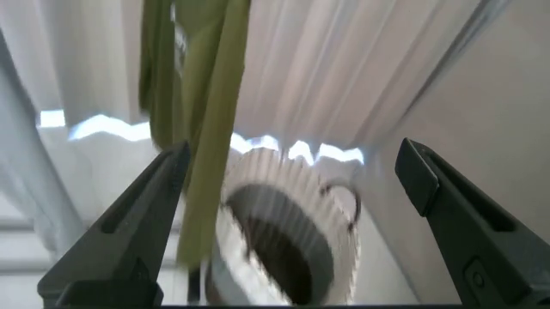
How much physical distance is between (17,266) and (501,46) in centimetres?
180.4

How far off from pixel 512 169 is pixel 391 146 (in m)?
0.573

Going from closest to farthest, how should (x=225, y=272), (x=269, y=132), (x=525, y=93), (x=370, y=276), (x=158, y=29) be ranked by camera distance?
(x=158, y=29) → (x=225, y=272) → (x=525, y=93) → (x=370, y=276) → (x=269, y=132)

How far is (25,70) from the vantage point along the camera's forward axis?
1.085 m

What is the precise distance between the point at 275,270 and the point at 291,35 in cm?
92.3

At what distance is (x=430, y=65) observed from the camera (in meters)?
1.348

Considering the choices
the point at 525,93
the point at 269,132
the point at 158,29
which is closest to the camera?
the point at 158,29

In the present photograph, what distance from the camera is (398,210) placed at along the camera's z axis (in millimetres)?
1356

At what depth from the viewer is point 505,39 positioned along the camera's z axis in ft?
3.351

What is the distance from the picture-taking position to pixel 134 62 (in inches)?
43.71

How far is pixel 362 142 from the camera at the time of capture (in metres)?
1.658

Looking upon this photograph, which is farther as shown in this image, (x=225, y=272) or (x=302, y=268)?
(x=302, y=268)

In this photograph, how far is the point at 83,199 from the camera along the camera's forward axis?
1016 millimetres

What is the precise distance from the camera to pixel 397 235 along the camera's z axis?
1.327 meters

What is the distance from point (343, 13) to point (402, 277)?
1167 mm

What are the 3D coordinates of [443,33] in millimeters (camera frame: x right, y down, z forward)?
(773, -548, 1241)

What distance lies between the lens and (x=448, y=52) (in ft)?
4.156

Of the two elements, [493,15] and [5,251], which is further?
[493,15]

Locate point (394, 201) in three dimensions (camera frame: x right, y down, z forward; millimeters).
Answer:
(608, 237, 1383)

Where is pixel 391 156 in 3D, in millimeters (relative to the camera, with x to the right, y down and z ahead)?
(618, 13, 1449)

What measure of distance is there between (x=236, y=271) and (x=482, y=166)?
990mm

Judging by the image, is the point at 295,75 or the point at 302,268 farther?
the point at 295,75

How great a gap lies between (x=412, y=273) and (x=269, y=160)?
2.793 feet
